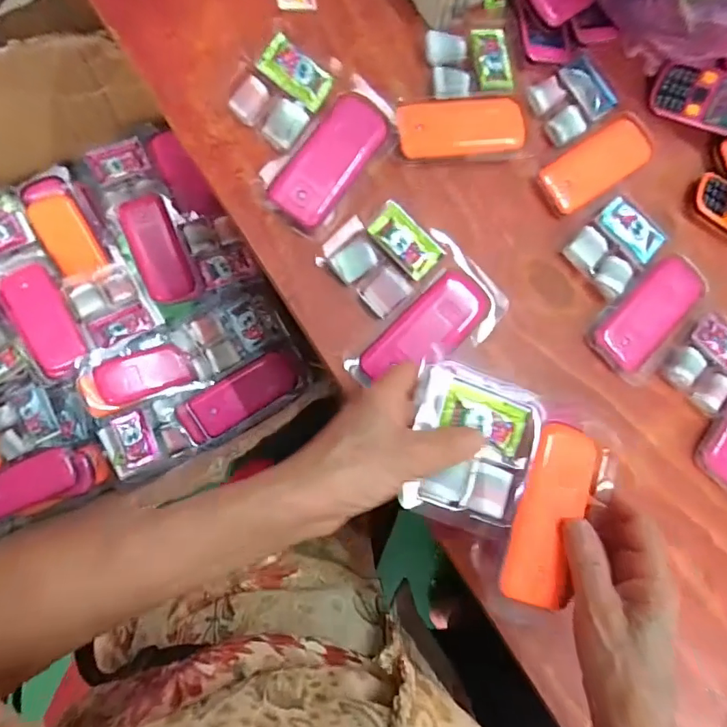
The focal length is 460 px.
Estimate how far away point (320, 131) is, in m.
0.336
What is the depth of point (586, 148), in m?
0.393
